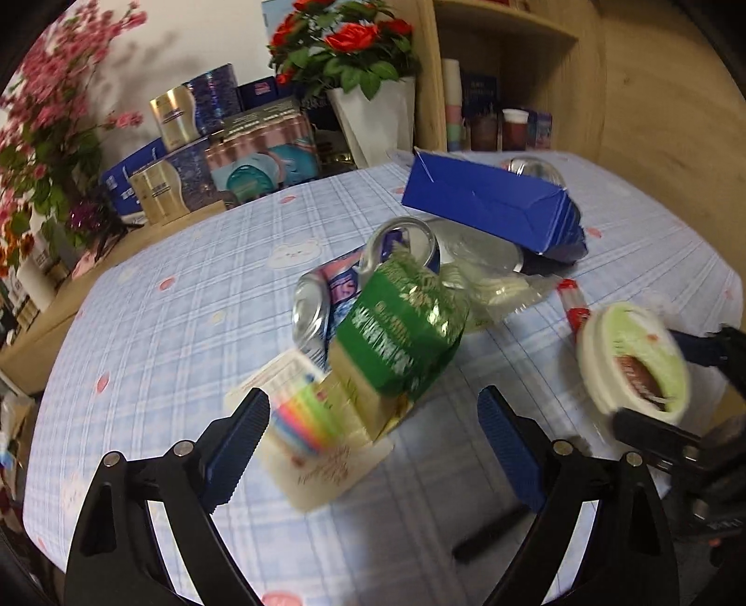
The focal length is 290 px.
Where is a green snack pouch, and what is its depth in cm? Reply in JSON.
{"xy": [402, 329], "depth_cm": 12.5}
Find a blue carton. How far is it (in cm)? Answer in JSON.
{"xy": [527, 211], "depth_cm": 14.1}
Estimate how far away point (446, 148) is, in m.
0.486
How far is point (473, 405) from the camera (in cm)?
16.3
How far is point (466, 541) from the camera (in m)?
0.106
